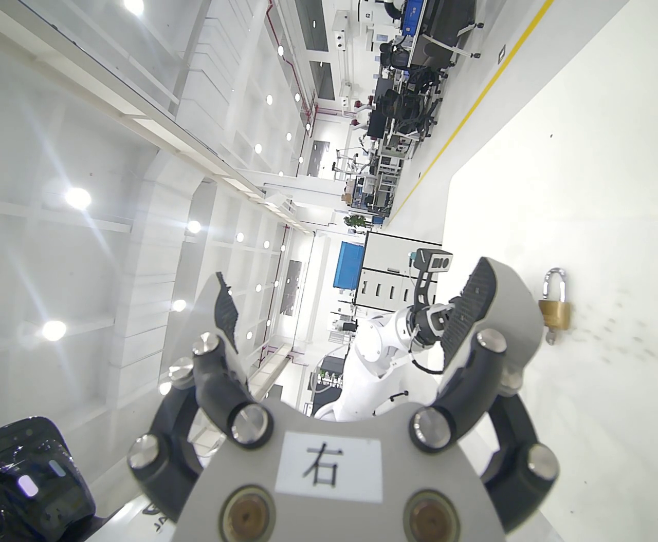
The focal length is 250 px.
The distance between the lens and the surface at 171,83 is 306.7 cm.
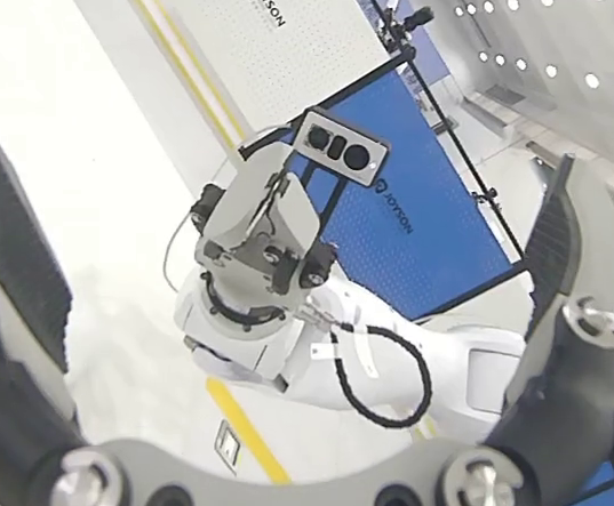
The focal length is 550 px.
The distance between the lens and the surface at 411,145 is 303.0 cm.
